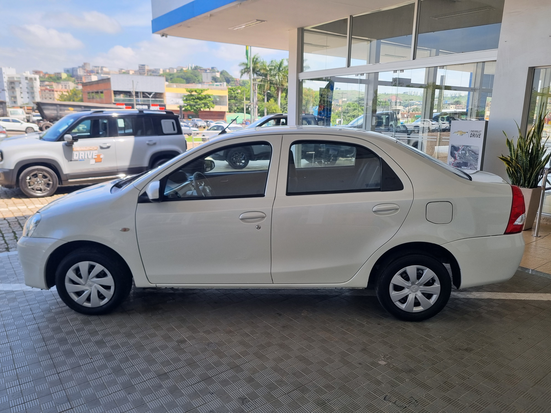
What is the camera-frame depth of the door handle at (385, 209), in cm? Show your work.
Edges: (372, 210), (399, 208)
Real size across the line of sight ≈ 20.3 cm
Size in pixels = √((399 - 372)² + (210 - 208)²) = 27 px
Focal length ≈ 410 px
Distance from the camera = focal length · real size / size in pixels = 410 · 20.3 / 27 = 308.3 cm
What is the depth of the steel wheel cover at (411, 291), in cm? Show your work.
Edges: (389, 288), (440, 288)
Real size across the line of sight ≈ 40.2 cm
Size in pixels = 440 - 389 = 51 px
Distance from the camera = focal length · real size / size in pixels = 410 · 40.2 / 51 = 323.2 cm
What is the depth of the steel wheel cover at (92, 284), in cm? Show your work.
Edges: (65, 284), (114, 284)
Real size across the line of sight ≈ 38.8 cm
Size in pixels = 114 - 65 = 49 px
Distance from the camera = focal length · real size / size in pixels = 410 · 38.8 / 49 = 324.7 cm
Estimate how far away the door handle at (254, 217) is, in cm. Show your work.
Edges: (239, 218), (265, 215)
Real size across the line of sight ≈ 20.1 cm
Size in pixels = √((265 - 239)² + (218 - 215)²) = 26 px
Distance from the camera = focal length · real size / size in pixels = 410 · 20.1 / 26 = 317.0 cm
